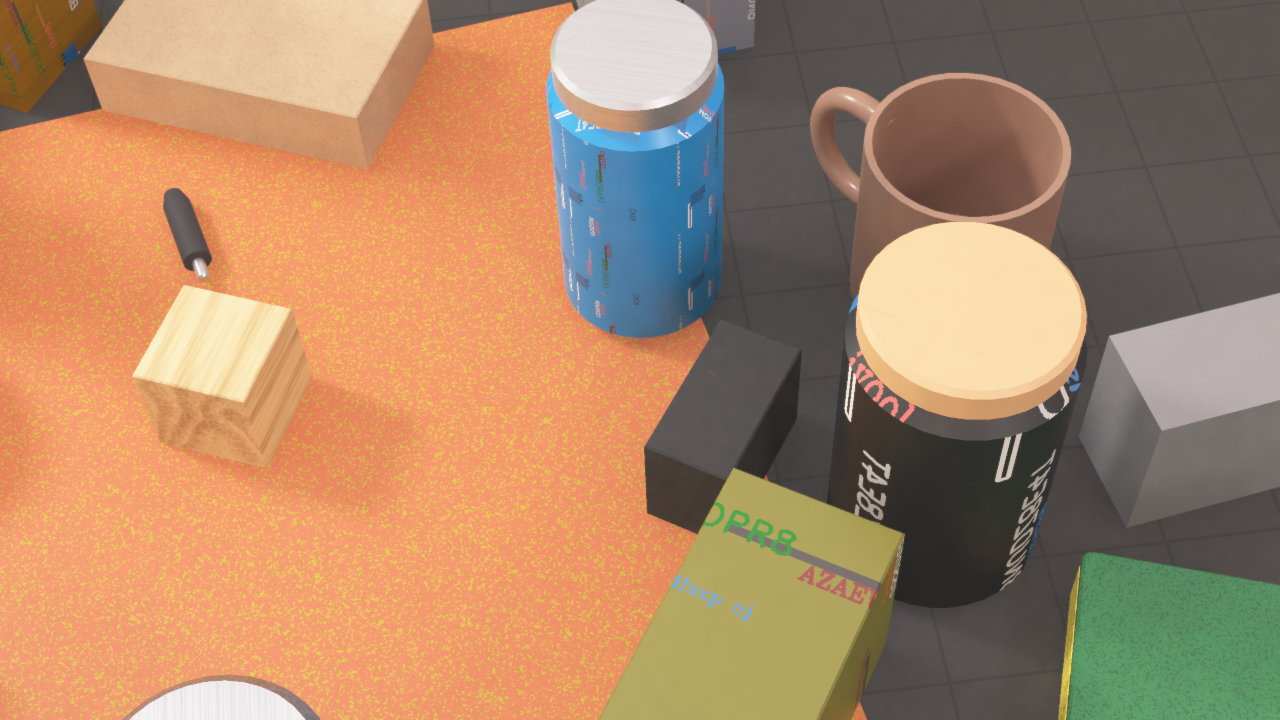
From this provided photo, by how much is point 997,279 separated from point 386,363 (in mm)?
270

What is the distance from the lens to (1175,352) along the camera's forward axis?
2.132 feet

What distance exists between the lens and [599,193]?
2.190ft

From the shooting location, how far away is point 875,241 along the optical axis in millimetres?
703

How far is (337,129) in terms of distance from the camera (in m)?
0.784

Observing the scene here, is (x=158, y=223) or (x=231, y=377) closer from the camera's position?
(x=231, y=377)

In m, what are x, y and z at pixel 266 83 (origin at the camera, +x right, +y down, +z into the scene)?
(-0.163, -0.121, 0.787)

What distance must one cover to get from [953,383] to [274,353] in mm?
271

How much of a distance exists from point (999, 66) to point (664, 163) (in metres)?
0.246

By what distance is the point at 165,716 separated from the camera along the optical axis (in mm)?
525

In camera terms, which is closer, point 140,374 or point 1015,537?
point 1015,537

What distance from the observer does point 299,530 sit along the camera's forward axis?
0.690m

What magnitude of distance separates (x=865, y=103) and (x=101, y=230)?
0.335 meters

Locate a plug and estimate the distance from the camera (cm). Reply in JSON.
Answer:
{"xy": [187, 233], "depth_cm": 76.5}

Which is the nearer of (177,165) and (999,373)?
(999,373)

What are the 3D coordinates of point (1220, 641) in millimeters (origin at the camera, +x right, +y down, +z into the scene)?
(200, 97, 621)

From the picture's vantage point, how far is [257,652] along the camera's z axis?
0.659 m

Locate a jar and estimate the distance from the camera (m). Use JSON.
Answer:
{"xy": [638, 163], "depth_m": 0.650}

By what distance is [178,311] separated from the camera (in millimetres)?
697
